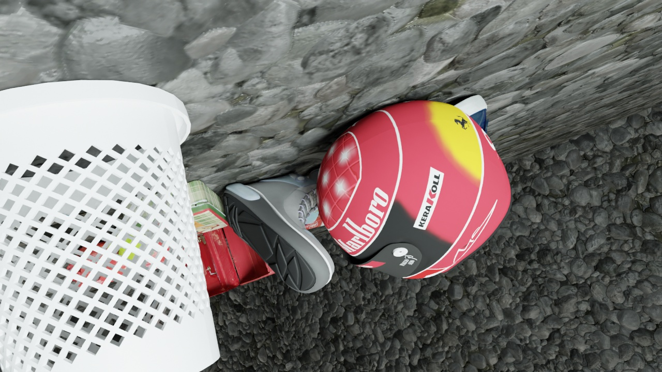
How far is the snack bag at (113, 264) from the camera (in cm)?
83.5
